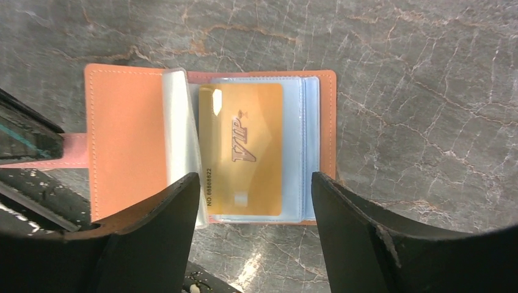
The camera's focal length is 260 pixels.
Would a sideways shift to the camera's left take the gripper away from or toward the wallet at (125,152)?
toward

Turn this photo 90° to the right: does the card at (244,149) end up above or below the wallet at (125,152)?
below

